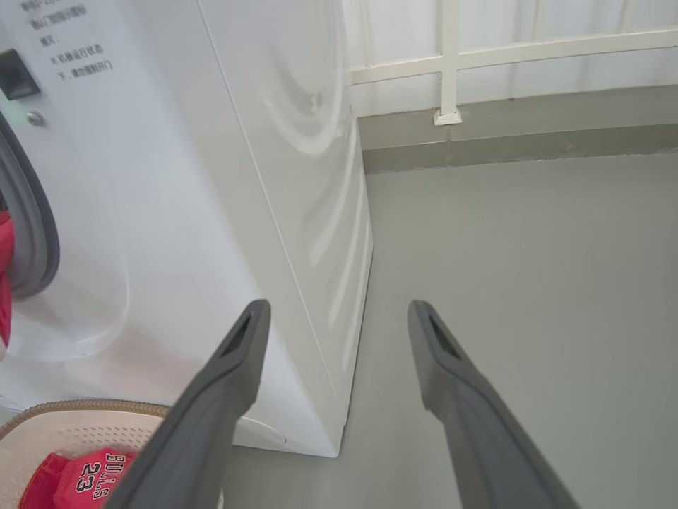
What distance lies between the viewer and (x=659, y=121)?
797 millimetres

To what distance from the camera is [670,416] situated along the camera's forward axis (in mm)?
409

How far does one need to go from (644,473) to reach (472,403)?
18.93 inches

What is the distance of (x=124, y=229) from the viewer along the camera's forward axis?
20.4 centimetres

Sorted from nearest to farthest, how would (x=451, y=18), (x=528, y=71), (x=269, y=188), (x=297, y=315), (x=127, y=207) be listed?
(x=127, y=207)
(x=269, y=188)
(x=297, y=315)
(x=451, y=18)
(x=528, y=71)

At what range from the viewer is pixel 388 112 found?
1.036 meters

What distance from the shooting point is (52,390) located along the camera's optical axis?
0.426 meters

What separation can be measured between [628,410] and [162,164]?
1.843ft

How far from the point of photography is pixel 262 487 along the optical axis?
1.418 feet

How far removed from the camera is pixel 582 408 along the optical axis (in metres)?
0.436

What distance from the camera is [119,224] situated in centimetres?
20.2

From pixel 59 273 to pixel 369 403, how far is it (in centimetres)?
39.8

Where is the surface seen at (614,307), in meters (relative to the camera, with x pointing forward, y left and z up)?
(0.537, -0.423, -0.081)

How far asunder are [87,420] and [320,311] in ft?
1.114

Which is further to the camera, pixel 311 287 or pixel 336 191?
pixel 336 191

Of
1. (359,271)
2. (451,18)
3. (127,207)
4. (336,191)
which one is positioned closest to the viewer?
(127,207)

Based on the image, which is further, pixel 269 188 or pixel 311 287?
pixel 311 287

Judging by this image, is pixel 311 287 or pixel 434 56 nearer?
pixel 311 287

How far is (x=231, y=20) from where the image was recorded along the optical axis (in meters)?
0.192

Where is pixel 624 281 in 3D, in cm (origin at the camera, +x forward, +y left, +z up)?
(56.9, -46.5, -4.3)

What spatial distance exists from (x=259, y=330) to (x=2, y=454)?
0.550 metres

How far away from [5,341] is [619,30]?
4.188ft

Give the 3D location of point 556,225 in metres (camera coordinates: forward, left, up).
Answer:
(0.696, -0.430, 0.056)
